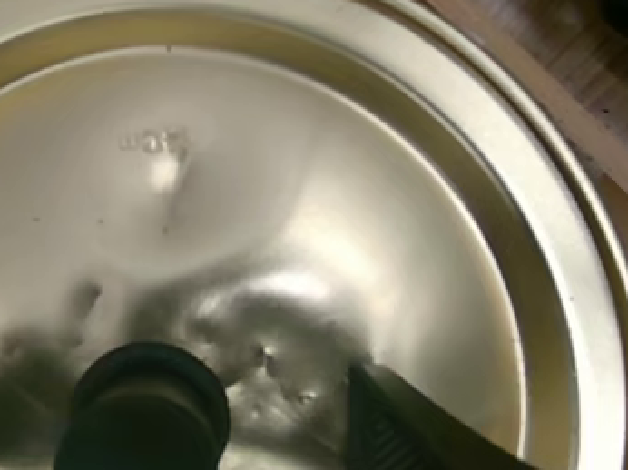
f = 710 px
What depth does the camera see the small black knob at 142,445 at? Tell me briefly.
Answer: Around 104 mm.
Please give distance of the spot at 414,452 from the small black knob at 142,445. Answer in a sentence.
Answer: My estimate is 39 mm.
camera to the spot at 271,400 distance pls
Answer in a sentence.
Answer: The camera is 138 mm from the spot at 271,400.
